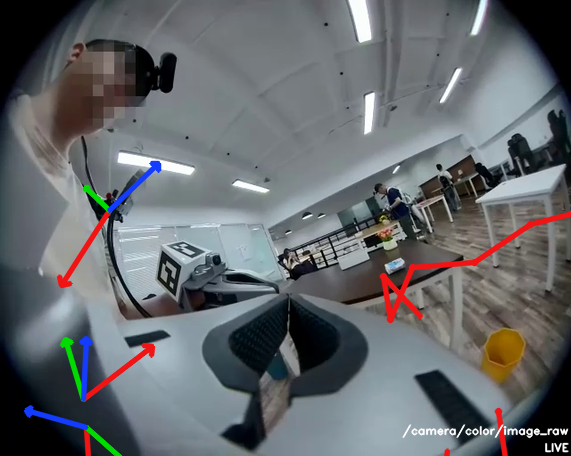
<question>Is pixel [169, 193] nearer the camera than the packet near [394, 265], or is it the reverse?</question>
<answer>packet near [394, 265]</answer>
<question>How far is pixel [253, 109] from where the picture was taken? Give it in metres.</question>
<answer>2.11</answer>
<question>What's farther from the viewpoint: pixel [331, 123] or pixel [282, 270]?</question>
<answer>pixel [282, 270]</answer>
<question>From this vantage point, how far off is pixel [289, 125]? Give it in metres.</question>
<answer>2.84</answer>
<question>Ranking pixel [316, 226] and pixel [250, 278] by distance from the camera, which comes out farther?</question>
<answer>pixel [316, 226]</answer>
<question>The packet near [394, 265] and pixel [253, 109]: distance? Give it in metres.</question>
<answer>3.27</answer>
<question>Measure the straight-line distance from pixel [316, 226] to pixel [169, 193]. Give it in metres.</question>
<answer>5.84</answer>
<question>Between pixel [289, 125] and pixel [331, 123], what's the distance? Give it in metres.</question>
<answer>1.18</answer>
